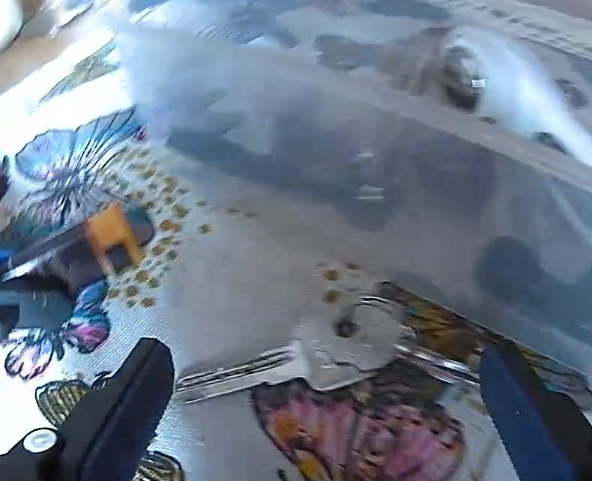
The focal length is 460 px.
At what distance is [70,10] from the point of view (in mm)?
337

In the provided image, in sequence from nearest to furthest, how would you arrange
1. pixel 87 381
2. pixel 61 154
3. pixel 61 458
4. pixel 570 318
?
pixel 61 458 < pixel 570 318 < pixel 87 381 < pixel 61 154

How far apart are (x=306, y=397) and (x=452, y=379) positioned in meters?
0.042

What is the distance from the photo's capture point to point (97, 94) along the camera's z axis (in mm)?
224

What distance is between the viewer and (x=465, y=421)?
11.7cm

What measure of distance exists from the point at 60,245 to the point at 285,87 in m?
0.091

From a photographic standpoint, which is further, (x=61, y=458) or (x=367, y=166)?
(x=367, y=166)

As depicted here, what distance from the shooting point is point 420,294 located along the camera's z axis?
141 millimetres

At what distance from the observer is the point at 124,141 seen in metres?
0.198

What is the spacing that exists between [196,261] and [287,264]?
3.2 centimetres

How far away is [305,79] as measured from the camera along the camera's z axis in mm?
99

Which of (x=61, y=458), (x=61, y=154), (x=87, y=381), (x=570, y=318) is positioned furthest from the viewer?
(x=61, y=154)

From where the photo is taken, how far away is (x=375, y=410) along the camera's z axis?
0.122m

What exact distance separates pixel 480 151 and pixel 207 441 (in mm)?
102

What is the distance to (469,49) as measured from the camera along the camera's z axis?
16.5 centimetres

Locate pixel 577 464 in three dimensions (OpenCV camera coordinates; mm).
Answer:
(47, 39, 62)

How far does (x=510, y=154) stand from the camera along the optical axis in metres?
0.081

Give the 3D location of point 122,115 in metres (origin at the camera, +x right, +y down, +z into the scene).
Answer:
(-0.086, -0.061, 0.211)

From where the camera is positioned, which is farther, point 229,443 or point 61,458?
point 229,443

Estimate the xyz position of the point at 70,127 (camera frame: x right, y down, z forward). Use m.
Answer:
(-0.113, -0.055, 0.208)

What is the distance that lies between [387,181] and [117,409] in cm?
8.1

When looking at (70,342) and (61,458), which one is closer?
(61,458)

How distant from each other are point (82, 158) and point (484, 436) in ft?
0.636
